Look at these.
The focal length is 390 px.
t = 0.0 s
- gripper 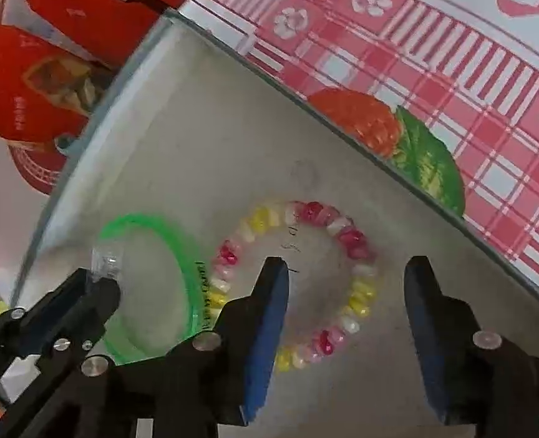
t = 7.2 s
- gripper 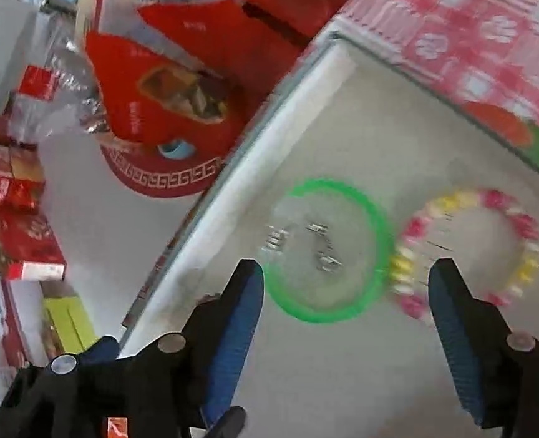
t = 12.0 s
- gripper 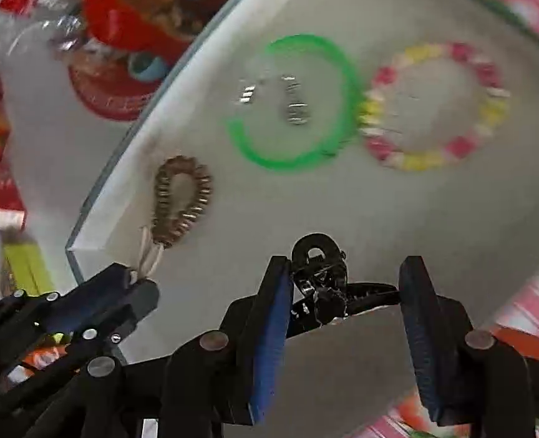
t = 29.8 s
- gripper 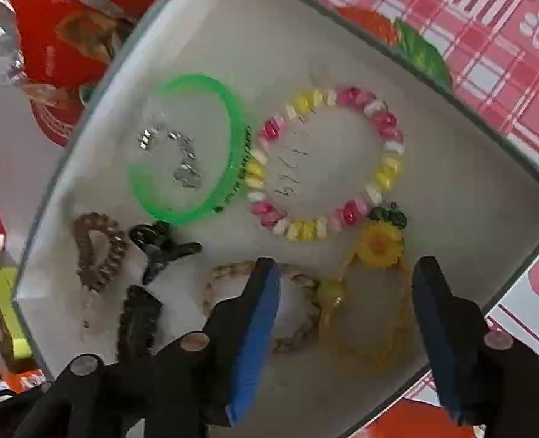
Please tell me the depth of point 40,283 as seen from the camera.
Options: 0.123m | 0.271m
0.271m
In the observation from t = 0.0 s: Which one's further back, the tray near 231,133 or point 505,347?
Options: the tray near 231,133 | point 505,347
the tray near 231,133
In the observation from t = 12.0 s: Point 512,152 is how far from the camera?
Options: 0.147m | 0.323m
0.147m
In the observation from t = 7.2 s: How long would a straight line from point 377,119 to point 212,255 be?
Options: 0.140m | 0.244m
0.140m
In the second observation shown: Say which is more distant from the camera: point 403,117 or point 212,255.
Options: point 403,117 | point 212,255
point 212,255
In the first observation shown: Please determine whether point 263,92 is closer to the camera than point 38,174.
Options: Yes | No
Yes
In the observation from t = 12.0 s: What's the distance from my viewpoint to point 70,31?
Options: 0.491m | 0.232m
0.491m
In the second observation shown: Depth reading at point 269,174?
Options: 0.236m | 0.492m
0.236m
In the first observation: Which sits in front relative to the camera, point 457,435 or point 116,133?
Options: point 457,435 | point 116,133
point 457,435
